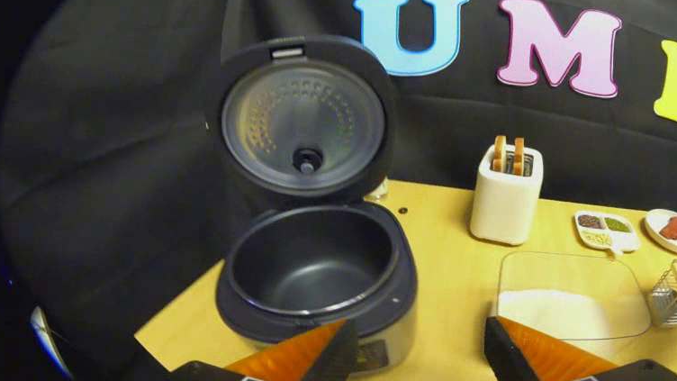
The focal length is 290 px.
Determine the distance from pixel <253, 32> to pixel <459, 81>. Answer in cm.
73.2cm
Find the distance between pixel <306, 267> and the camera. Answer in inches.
16.6in
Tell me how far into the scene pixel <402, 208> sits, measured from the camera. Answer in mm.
660mm
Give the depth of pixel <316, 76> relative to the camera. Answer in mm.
294mm
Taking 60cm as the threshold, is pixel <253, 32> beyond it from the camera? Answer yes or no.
yes
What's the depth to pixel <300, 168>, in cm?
38.2cm
